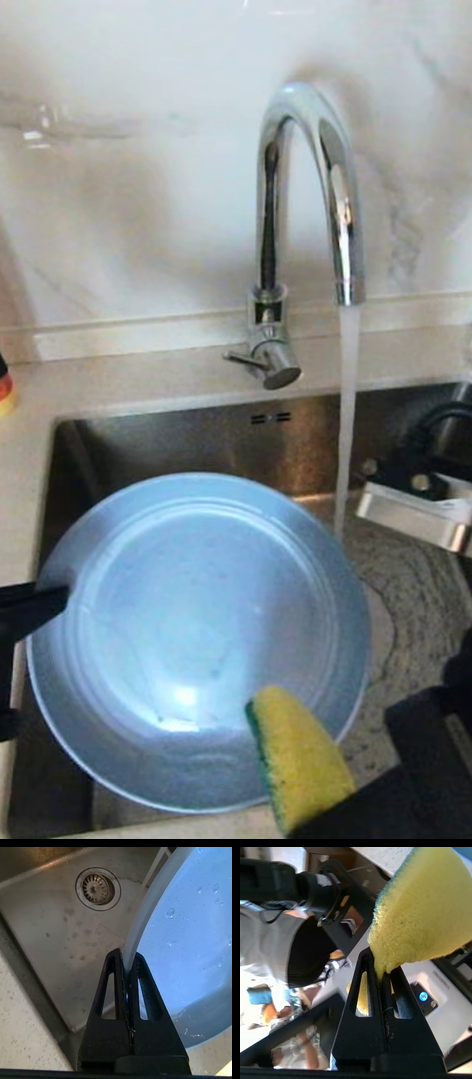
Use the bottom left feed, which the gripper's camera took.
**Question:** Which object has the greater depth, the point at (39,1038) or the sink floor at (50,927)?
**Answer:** The sink floor at (50,927)

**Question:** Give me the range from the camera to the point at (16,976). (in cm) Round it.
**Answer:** 25 cm

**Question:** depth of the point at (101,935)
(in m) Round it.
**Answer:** 0.52 m

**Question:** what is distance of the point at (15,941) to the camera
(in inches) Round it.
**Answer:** 18 in

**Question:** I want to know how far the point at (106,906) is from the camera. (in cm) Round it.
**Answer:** 54 cm

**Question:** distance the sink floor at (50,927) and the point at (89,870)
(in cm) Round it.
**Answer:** 19 cm

